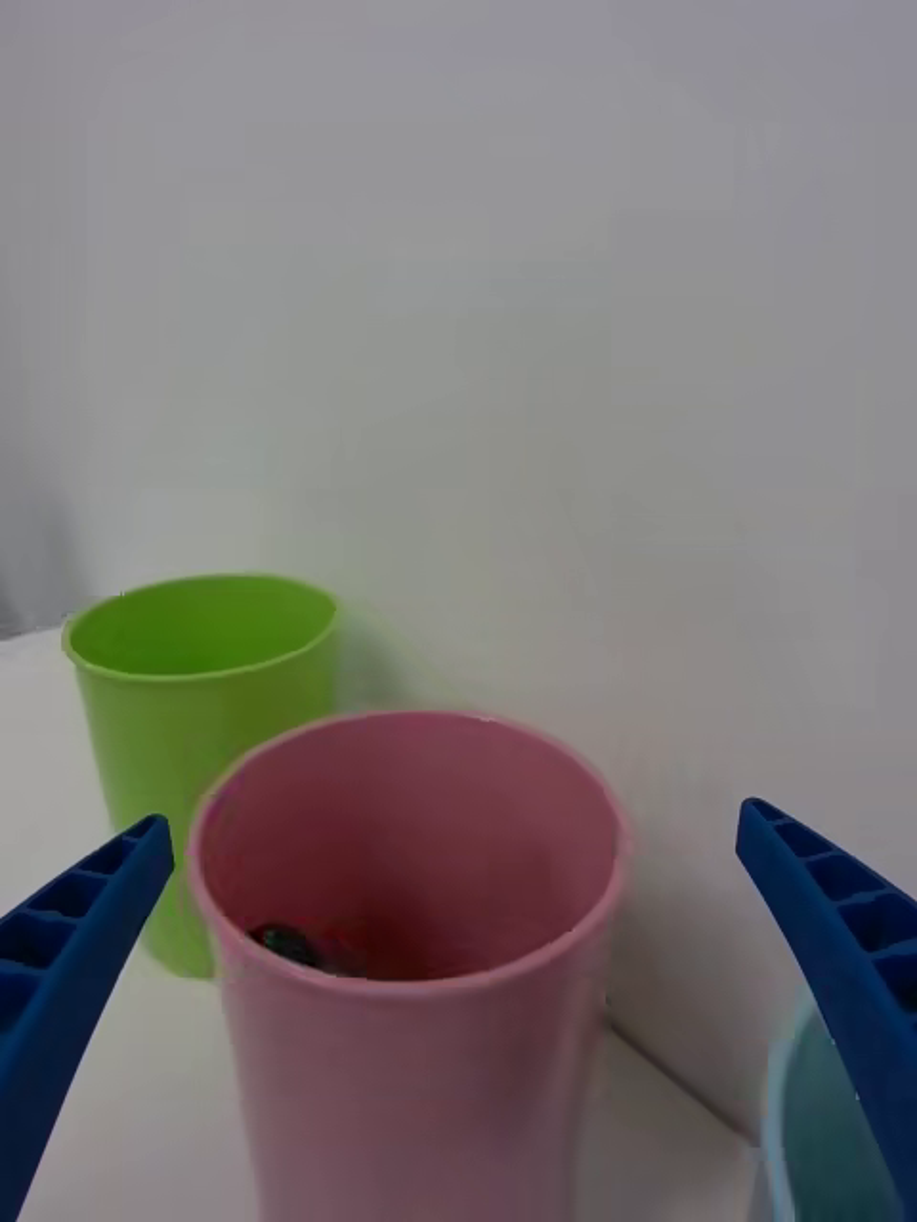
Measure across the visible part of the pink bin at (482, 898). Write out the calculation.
Real span ≈ 12.8 cm
Edge pixels: (220, 967), (602, 967)
Apparent span = 602 - 220 = 382 px
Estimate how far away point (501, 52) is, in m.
0.330
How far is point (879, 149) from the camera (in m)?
0.240
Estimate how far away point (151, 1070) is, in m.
0.424
